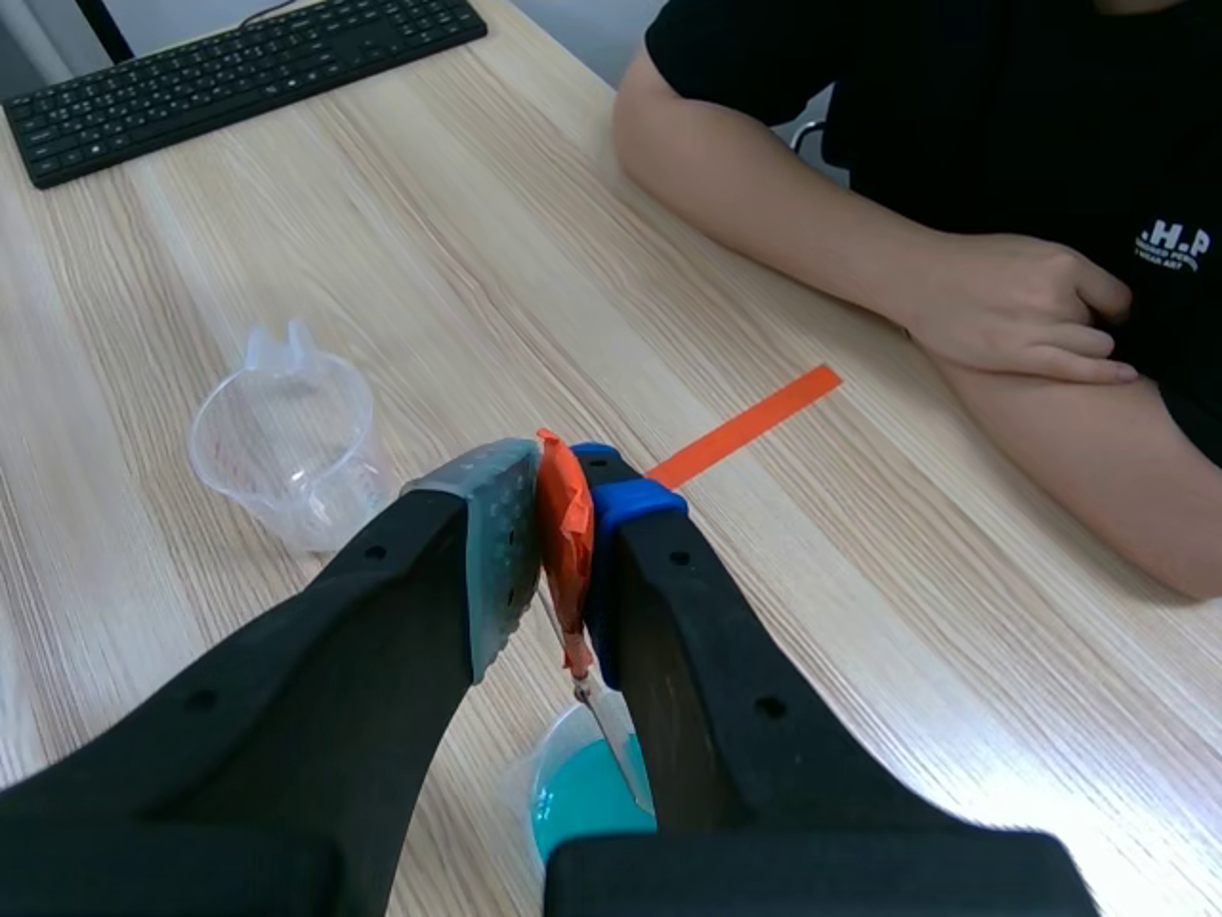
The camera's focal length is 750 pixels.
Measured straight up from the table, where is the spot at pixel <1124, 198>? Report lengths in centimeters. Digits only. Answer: 12.8
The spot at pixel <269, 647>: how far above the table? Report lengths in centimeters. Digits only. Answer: 34.1
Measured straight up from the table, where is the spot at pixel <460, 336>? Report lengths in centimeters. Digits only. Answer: 0.0
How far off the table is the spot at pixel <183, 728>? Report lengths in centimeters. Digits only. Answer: 34.8
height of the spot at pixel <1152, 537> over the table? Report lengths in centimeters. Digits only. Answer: 3.4
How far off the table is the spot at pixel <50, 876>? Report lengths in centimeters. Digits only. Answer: 36.1
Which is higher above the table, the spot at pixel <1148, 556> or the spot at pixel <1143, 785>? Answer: spot at pixel <1148, 556>
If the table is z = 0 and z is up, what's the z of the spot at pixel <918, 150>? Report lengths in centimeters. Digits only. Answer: 8.9
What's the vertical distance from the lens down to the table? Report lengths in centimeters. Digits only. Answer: 41.1
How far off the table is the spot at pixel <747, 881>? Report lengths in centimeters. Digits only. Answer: 36.1
